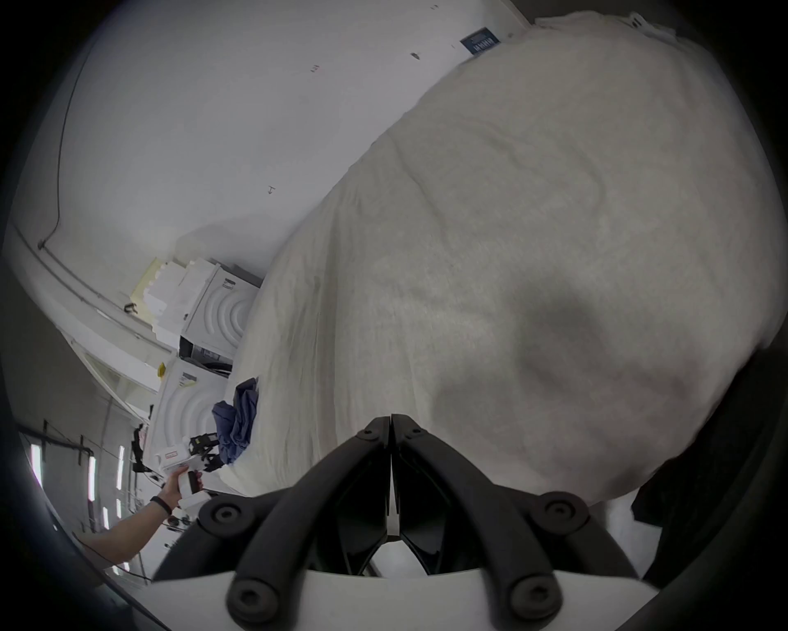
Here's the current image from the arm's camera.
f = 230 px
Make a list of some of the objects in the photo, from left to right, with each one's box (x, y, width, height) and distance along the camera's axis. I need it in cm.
- white washing machine: [181, 265, 77, 94]; 103.6 cm
- dark blue cloth: [212, 378, 46, 86]; 39.7 cm

